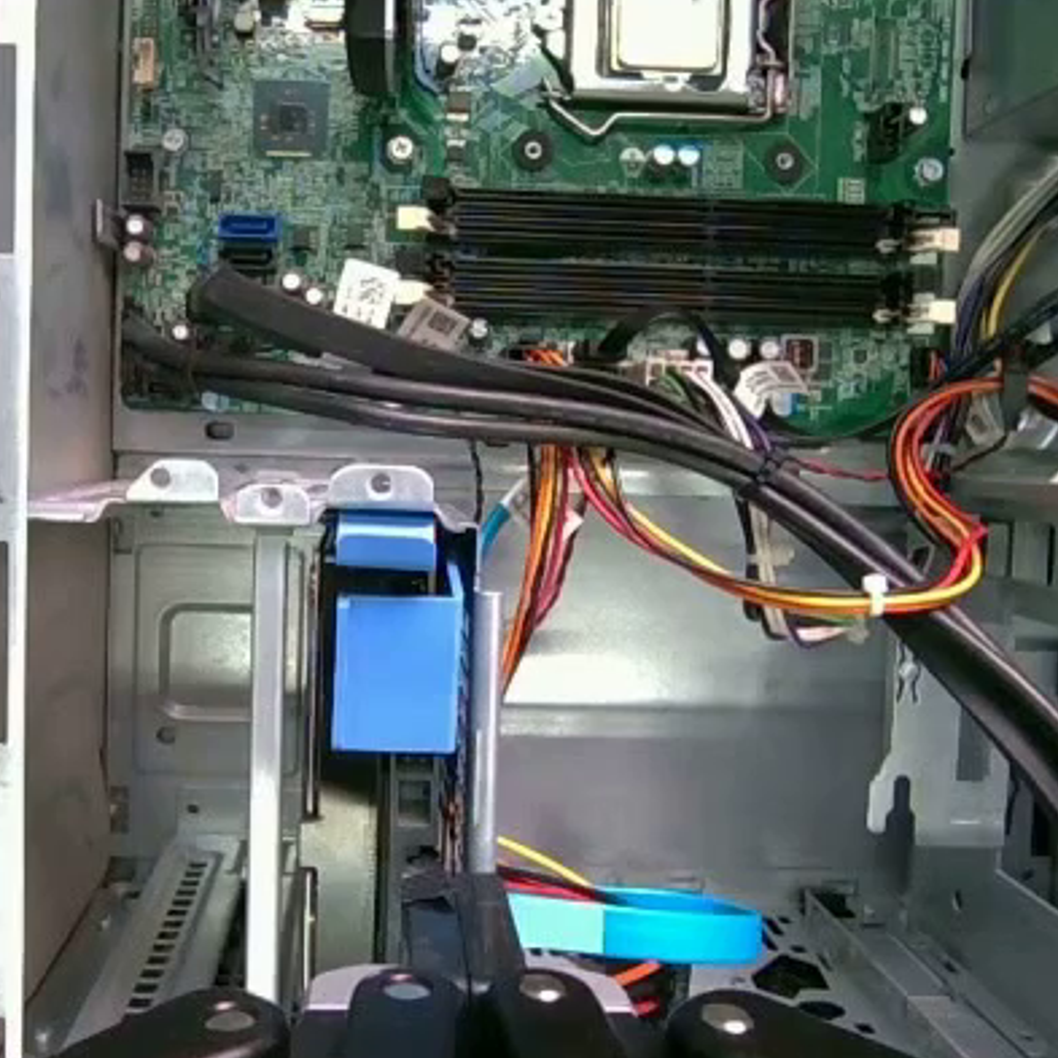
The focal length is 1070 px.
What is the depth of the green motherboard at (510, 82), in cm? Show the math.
Physical size ≈ 24.4 cm
Opposite edges: (127, 82), (951, 82)
Apparent size = 951 - 127 = 824 px
Distance from the camera = focal length · physical size / apparent size = 1070 · 24.4 / 824 = 31.7 cm
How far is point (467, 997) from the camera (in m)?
0.120
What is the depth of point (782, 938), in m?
0.314
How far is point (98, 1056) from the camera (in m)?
0.097
